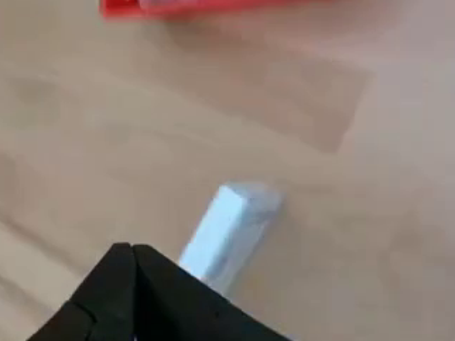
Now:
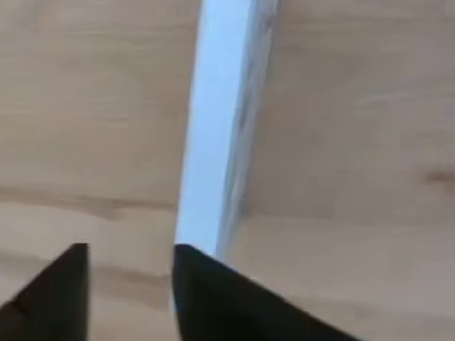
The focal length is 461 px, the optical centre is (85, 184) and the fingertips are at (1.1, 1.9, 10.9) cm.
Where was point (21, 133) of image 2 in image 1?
[72, 205]
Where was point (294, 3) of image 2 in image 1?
[291, 208]
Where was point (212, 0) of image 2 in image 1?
[221, 195]
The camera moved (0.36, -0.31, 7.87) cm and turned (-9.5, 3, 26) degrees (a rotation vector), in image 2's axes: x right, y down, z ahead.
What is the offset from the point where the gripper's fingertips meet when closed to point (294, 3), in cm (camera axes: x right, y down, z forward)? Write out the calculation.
Match in image 1: (291, 208)
Lens distortion: small
Corrected for the turn = (291, 208) rotated by (9.5, -3, -26) degrees = (240, 46)
Shift in x = 240 - 294 = -54 px
Pixels from centre = 240 - 85 = 155 px
Depth = (focal length * move right - pixels from centre * move ahead) / shift = (461 * 0.36 - 155 * 7.87) / (-54) = (165.96 - 1219.85) / (-54) = -1053.89 / (-54) = 19.5 cm
Right of the camera = (x - centre x) * depth / focal length = (294 - 85) * 19.5 / 461 = 8.8 cm
Down from the camera = (y - centre y) * depth / focal length = (3 - 184) * 19.5 / 461 = -7.7 cm
From the fingertips = (right, down, depth) - fingertips = (8.8, -7.7, 19.5) - (1.1, 1.9, 10.9) = (7.7, -9.6, 8.6) cm
Between the fingers? no
